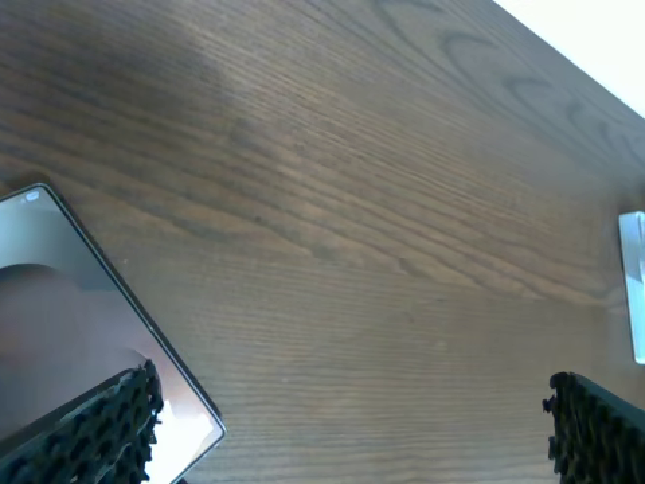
Check whether the phone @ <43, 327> sits less than 30 cm away from the jaw tips. Reply YES or NO.
YES
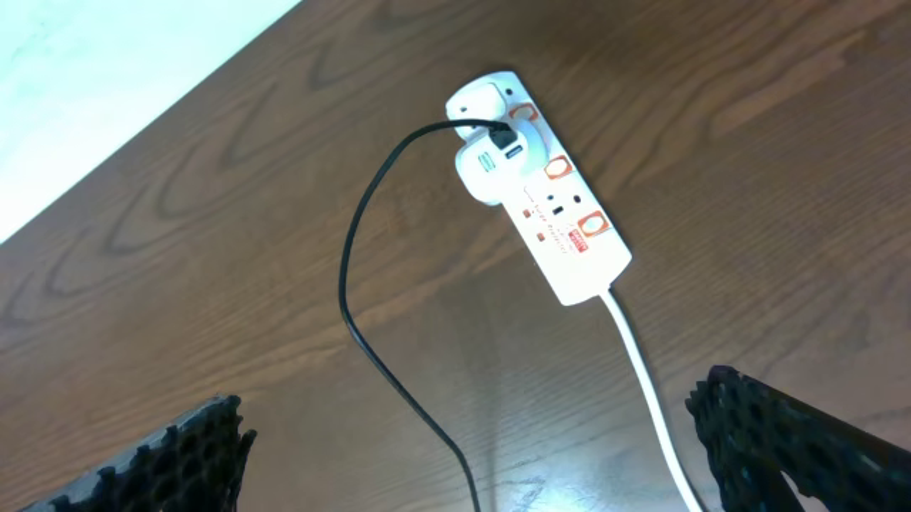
Check whether the white adapter @ <520, 175> sits less than 60 cm away from the jaw tips. Reply YES or NO.
YES
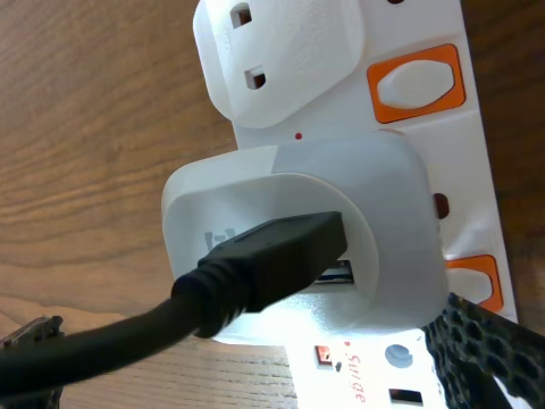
Check whether the white adapter @ <359, 177> sits less than 4 cm away from the jaw tips. Reply YES or NO.
NO
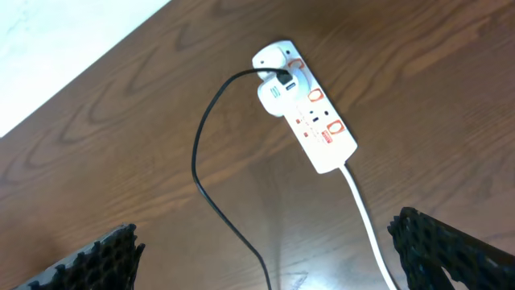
Check whether the white adapter @ <295, 100> sits less than 70 cm away from the jaw tips. Reply YES or NO.
YES
